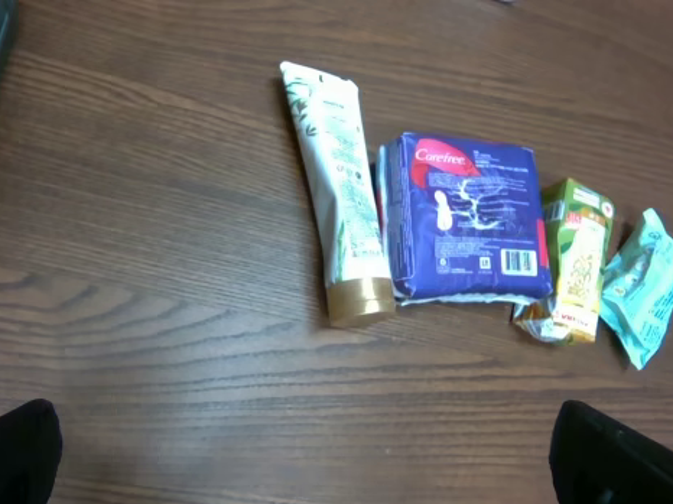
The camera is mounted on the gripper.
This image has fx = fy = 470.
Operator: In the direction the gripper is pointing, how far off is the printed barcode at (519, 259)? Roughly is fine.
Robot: 25 centimetres forward.
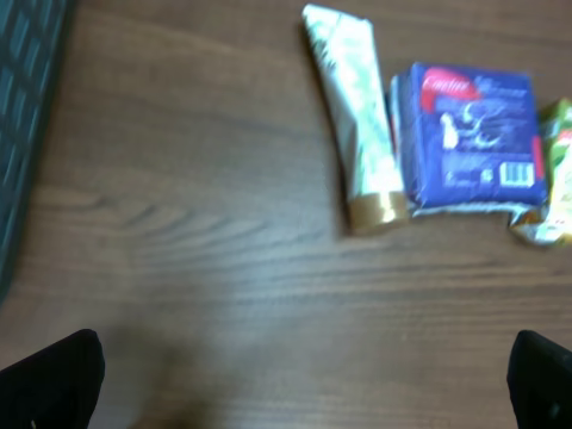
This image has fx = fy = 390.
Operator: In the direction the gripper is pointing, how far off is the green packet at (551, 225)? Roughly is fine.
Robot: 24 centimetres forward.
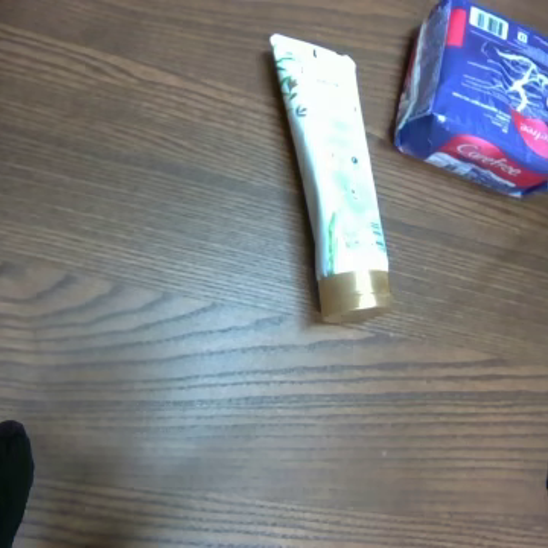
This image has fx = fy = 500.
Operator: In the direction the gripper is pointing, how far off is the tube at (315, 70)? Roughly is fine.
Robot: 32 centimetres forward.
